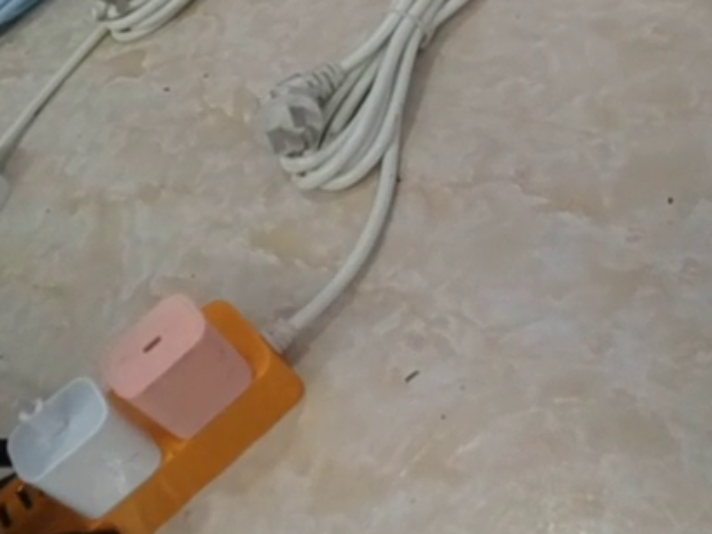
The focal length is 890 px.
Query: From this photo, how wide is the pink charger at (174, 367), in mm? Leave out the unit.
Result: 41
